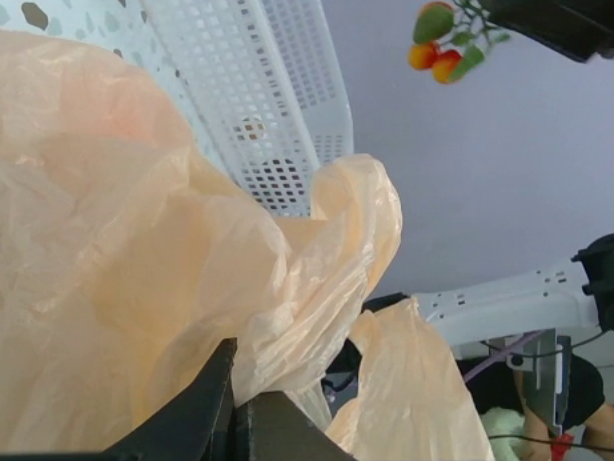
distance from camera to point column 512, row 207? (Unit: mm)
866 millimeters

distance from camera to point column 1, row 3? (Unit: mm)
285 millimeters

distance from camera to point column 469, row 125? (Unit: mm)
794 millimeters

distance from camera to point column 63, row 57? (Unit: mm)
233 millimeters

